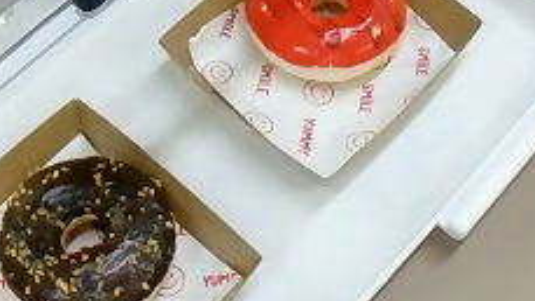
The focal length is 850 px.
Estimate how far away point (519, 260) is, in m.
0.445
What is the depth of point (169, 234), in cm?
42.6
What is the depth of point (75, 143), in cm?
46.9
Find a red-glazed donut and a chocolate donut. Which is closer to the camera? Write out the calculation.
Red-glazed donut: pixel (325, 8), depth ≈ 51.0 cm
Chocolate donut: pixel (108, 199), depth ≈ 43.6 cm
Compare the depths: 43.6 < 51.0
Closer: chocolate donut
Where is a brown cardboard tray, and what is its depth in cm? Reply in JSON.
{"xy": [75, 120], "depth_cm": 46.7}
